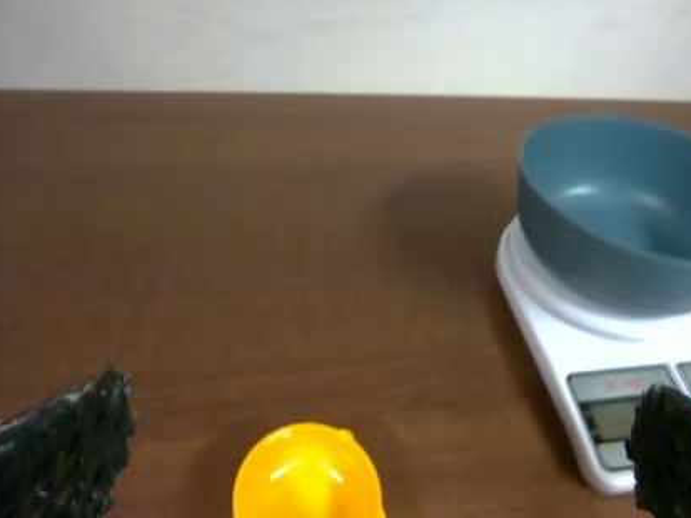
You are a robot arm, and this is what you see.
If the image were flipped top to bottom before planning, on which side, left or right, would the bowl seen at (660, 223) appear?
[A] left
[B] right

[B]

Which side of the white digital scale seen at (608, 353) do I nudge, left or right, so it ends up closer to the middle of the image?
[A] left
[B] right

[B]

